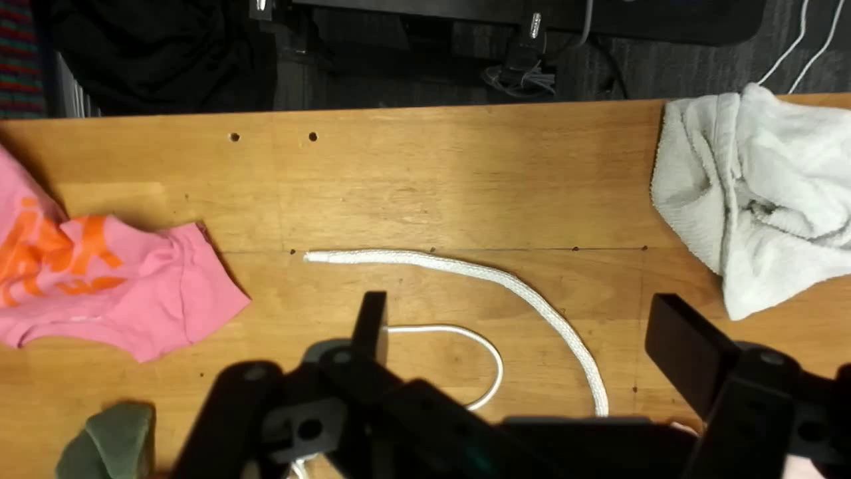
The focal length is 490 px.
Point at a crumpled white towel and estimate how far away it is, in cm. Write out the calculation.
Location: (758, 193)
Edge pixels: (750, 84), (750, 315)
Size in the image = 315 - 84 = 231 px
Real size ≈ 21.1 cm
Distance from the camera = focal length * real size / size in the image = 490 * 21.1 / 231 = 44.8 cm
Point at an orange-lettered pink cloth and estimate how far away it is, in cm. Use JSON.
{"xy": [127, 287], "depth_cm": 52.1}
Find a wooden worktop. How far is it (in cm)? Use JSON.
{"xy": [465, 179], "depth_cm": 48.9}
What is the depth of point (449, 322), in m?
0.518
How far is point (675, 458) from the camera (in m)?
0.086
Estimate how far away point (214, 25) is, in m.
1.356
